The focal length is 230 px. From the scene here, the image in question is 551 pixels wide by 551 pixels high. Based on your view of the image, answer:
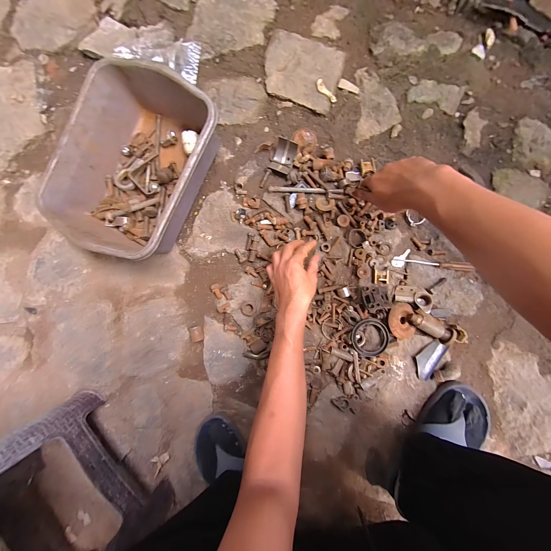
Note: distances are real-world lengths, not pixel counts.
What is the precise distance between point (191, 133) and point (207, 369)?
1.645 feet

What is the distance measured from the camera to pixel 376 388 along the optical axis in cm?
47.6

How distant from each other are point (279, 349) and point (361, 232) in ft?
0.99

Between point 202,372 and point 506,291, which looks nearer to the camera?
point 506,291

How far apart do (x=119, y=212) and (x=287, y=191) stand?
36.6 centimetres

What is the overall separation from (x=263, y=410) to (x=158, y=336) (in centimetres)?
31.3

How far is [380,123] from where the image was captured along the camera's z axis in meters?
0.49

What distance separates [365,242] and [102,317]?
602mm

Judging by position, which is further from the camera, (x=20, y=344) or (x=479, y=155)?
(x=20, y=344)

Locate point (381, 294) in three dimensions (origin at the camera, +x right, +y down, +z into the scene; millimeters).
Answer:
(213, 38, 470)

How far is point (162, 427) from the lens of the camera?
0.51 metres

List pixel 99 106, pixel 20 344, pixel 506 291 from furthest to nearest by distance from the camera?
pixel 20 344
pixel 99 106
pixel 506 291

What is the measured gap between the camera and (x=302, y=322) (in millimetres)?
368

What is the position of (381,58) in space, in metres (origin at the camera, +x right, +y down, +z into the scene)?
(0.221, -0.456, 0.493)

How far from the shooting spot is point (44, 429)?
0.41m

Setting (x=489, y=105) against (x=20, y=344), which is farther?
(x=20, y=344)

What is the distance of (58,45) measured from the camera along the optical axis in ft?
1.89

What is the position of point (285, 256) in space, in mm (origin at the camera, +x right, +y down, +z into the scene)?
(19, -33, 421)

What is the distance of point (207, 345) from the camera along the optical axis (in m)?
0.52

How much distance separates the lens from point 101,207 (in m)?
0.52

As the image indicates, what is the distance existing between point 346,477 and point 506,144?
0.75 meters

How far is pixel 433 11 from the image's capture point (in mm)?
501

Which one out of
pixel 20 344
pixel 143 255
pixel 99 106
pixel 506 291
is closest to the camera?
pixel 506 291
